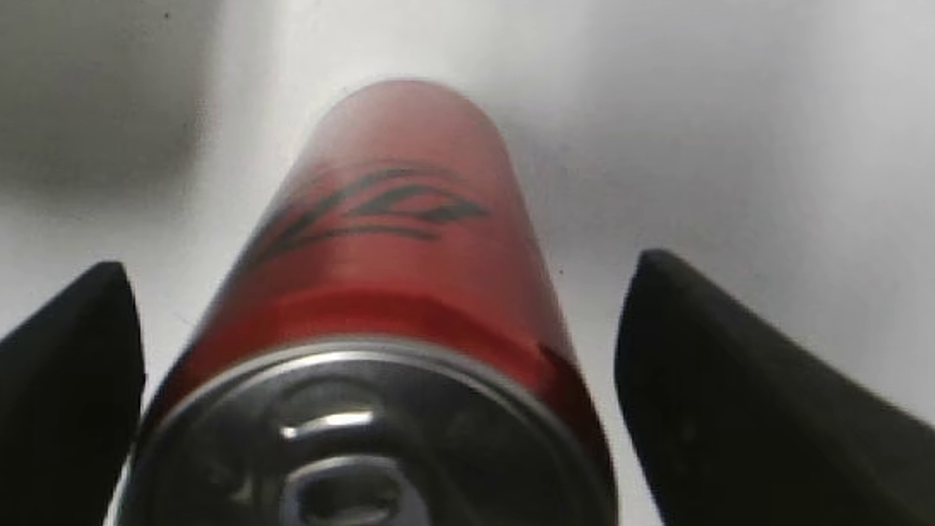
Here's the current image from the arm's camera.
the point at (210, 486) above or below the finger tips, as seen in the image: below
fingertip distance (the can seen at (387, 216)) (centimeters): 1.8
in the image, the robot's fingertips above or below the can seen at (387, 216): below
